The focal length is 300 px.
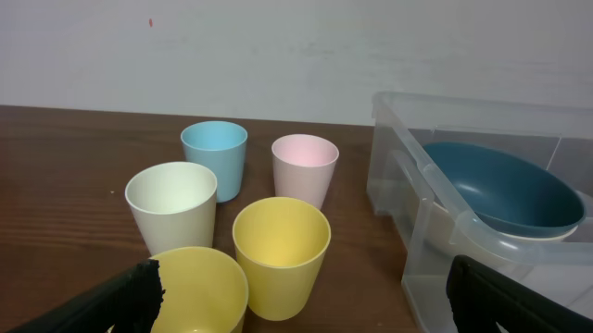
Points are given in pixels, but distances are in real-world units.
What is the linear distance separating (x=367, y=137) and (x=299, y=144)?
0.825ft

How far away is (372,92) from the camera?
58.0 centimetres

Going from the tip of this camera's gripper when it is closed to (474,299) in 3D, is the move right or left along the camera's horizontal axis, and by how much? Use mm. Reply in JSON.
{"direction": "right", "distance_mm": 44}

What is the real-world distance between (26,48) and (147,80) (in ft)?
0.667

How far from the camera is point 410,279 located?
0.918 feet

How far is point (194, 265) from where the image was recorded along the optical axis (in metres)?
0.208

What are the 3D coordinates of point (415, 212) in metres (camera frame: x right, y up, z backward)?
(0.107, -0.041, -0.276)

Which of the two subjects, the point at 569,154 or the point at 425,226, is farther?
the point at 569,154

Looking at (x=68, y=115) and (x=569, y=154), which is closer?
(x=569, y=154)

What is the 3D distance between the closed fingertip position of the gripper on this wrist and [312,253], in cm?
16.5

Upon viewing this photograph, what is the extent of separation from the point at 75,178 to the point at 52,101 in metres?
0.285

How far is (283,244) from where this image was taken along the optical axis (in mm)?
279

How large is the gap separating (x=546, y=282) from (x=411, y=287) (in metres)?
0.113

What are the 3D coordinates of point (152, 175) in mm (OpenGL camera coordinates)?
(-136, -7, -278)

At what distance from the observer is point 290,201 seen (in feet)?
0.851

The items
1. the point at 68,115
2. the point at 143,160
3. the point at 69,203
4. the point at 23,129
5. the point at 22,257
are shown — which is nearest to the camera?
the point at 22,257

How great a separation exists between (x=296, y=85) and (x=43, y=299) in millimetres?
465

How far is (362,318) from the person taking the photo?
259 mm

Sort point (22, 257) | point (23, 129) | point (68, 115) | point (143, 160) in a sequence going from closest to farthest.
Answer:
point (22, 257), point (143, 160), point (23, 129), point (68, 115)

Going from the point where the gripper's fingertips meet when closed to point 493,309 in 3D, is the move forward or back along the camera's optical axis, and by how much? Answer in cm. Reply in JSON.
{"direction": "back", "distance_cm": 2.9}

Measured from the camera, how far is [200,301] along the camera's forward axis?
0.730 feet

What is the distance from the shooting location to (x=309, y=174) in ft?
1.041

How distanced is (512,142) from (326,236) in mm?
340

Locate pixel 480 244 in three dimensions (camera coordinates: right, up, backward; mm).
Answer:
(103, -44, -169)

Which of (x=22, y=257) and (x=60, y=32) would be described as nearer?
(x=22, y=257)

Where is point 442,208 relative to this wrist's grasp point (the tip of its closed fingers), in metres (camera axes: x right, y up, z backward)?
(0.103, 0.004, -0.117)

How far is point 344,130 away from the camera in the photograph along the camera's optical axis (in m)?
0.592
